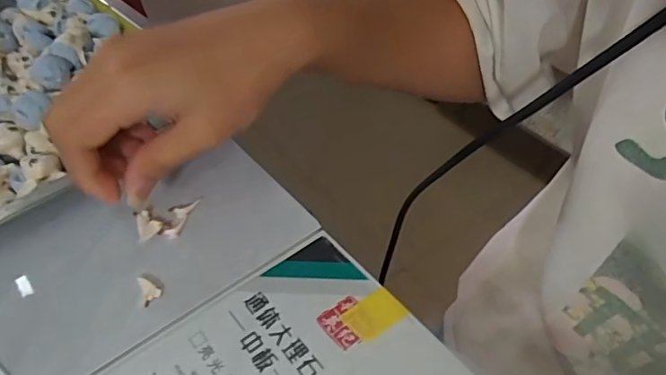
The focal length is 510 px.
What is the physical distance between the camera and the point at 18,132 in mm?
300

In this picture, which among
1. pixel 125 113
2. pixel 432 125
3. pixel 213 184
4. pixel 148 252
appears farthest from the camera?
pixel 432 125

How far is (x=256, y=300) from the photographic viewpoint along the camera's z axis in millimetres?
252

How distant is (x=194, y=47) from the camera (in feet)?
0.730

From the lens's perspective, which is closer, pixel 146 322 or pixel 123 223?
pixel 146 322

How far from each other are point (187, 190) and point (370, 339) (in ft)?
0.446

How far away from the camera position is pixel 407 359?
0.230m

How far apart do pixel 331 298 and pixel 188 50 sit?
0.439 feet

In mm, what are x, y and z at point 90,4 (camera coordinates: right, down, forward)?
(-198, -150, 417)

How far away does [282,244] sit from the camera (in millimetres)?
275

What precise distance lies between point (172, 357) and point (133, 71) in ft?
0.419

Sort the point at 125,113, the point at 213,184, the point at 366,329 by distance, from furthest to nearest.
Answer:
the point at 213,184 > the point at 366,329 > the point at 125,113

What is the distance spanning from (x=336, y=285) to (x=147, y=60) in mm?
137

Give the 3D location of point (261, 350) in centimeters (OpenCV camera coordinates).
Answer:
(-3.3, 7.5, 23.5)

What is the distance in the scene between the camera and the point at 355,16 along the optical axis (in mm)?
272

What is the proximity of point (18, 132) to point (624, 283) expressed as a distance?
0.345m

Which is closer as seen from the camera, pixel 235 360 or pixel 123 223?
pixel 235 360

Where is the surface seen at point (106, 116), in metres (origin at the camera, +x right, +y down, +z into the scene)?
(-0.096, -0.030, 0.217)

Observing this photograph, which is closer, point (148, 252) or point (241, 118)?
point (241, 118)

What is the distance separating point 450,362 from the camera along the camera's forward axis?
0.228 metres

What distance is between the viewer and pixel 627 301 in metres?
0.260

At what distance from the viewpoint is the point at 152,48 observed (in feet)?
0.717

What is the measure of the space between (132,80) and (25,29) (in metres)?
0.236
